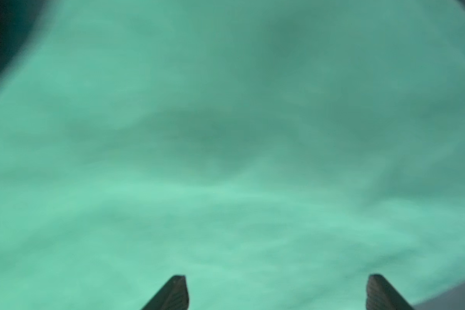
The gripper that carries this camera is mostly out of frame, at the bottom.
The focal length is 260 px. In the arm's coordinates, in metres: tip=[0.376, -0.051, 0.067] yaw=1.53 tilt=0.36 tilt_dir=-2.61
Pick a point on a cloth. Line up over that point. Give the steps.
Cloth: pixel (258, 120)
Where the gripper would land: (285, 228)
Gap right in the image ~ -0.014 m
Gap up in the image ~ 0.056 m
Image right, in the arm's axes = (cos(yaw), sin(yaw)) = (cos(1.53), sin(1.53)) = (0.041, 0.999)
Image up, in the arm's axes = (-sin(yaw), cos(yaw)) = (-0.999, 0.041)
Move = gap right * image right + gap up * image up = -0.014 * (0.041, 0.999) + 0.056 * (-0.999, 0.041) = (-0.057, -0.012) m
Target = tip + move = (0.376, -0.051) + (-0.057, -0.012) = (0.319, -0.063) m
Distance to move = sqrt((-0.057)**2 + (-0.012)**2) = 0.058 m
Already lined up (within 0.02 m)? 0.058 >= 0.02, so no
